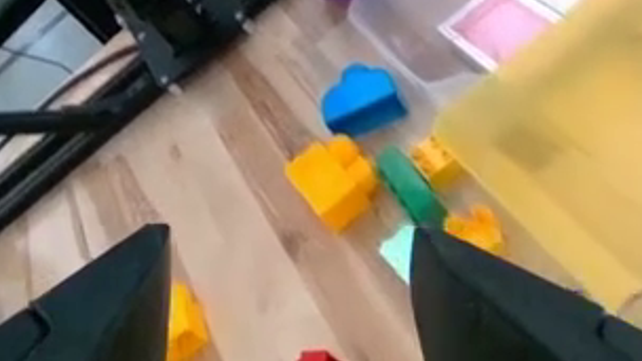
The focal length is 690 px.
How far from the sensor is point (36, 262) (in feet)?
2.35

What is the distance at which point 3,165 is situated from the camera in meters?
0.84

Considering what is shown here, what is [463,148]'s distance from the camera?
50.6cm

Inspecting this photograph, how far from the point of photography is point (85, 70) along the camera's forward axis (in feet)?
2.86

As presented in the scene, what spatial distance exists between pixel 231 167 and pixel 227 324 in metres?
0.16

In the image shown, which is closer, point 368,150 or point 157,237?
point 157,237

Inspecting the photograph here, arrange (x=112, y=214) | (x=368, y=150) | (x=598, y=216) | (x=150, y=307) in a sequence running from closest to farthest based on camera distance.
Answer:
(x=150, y=307) → (x=598, y=216) → (x=368, y=150) → (x=112, y=214)

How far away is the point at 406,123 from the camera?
0.58m

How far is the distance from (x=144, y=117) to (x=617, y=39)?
0.48m

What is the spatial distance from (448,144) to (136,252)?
418 mm

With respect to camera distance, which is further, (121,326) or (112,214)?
(112,214)

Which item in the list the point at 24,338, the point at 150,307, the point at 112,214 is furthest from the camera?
the point at 112,214

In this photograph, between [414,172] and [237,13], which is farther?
[237,13]

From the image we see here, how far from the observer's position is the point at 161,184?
0.68 metres

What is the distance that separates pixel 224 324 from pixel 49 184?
344mm

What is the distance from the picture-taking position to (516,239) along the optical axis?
481 millimetres

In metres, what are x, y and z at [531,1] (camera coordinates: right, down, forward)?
(0.161, -0.140, 0.551)

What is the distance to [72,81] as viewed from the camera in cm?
87.1

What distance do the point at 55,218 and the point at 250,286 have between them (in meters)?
0.30

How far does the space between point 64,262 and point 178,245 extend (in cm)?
15.1

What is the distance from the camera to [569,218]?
47.2 centimetres

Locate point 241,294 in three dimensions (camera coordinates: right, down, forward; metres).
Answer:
(-0.066, 0.093, 0.564)

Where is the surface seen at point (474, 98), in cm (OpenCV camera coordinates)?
(10.2, -5.7, 48.2)
